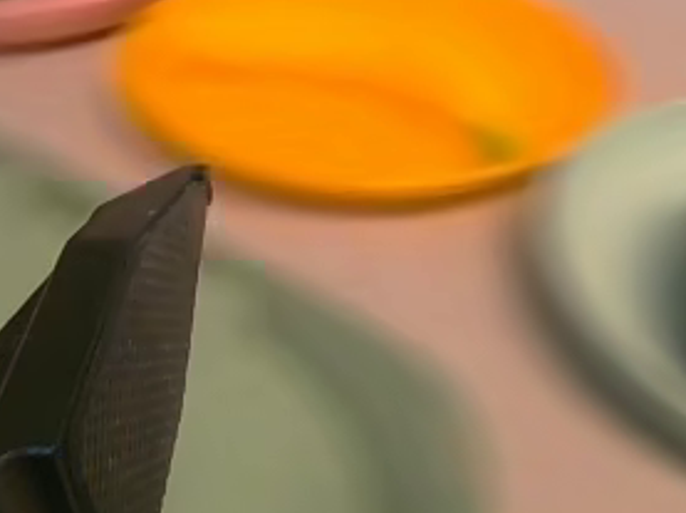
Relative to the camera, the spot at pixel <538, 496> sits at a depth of 0.23 m.
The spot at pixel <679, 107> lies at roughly 0.33 m from the camera.
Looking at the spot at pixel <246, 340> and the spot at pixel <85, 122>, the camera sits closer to the spot at pixel <246, 340>.
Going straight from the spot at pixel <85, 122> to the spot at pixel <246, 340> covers 0.12 m.
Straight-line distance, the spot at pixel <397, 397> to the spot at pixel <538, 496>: 0.04 m.
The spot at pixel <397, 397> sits 0.25 m from the camera.
